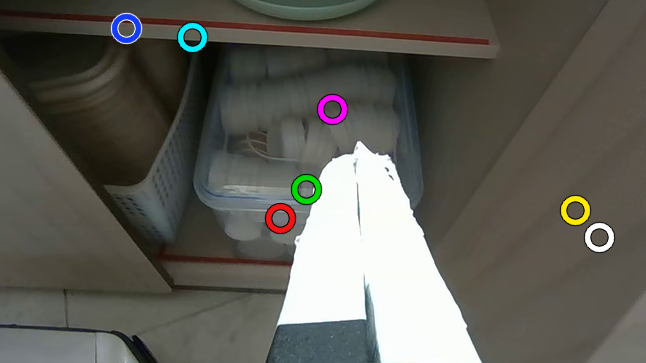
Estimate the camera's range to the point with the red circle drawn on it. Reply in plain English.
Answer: Approximately 532 millimetres.
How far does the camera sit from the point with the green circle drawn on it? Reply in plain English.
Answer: It's 512 millimetres away.
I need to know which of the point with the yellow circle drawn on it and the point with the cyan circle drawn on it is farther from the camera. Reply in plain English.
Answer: Farther: the point with the cyan circle drawn on it
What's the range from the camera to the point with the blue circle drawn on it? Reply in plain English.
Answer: 382 millimetres, roughly.
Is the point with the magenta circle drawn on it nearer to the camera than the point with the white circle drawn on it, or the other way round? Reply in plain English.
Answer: I'd say the point with the white circle drawn on it.
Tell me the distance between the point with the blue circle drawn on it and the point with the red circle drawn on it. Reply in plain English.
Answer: Best guess: 281 millimetres.
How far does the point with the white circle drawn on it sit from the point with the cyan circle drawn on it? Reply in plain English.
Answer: Close to 370 millimetres.
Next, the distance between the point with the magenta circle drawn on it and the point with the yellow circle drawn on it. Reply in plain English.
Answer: The distance is about 390 millimetres.
